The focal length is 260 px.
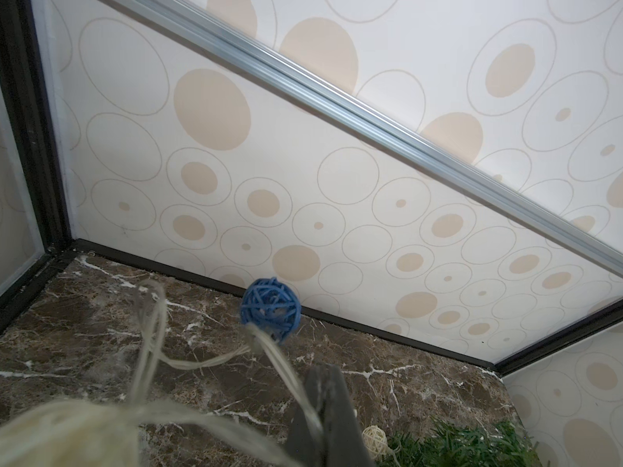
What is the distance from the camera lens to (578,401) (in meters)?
0.645

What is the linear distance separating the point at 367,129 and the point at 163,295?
441 mm

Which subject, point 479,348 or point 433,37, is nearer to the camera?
point 433,37

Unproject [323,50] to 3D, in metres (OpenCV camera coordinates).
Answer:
(0.016, -0.214, 0.326)

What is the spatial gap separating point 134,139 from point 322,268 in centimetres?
39.9

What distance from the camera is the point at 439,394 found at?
0.629m

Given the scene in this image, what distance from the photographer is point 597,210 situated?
457 millimetres

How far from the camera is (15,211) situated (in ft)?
1.408

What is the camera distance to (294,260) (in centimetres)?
56.9

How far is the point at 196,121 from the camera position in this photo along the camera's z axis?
38.9 centimetres

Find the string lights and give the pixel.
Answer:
(270, 308)

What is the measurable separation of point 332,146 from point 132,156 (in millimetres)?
316

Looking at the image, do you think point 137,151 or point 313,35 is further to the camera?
point 137,151

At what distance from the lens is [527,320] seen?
2.245 ft

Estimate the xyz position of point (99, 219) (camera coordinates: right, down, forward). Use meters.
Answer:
(-0.394, -0.025, 0.505)

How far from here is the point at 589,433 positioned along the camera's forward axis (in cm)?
60.8

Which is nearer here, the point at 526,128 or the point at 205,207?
the point at 526,128

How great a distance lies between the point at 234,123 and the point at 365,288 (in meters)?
0.437
